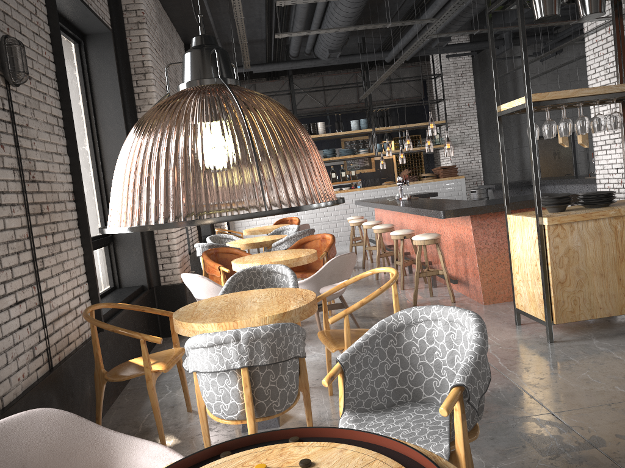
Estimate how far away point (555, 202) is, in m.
4.631
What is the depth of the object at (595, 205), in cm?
467.9
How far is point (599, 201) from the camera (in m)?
4.655
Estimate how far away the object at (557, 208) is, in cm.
467.1
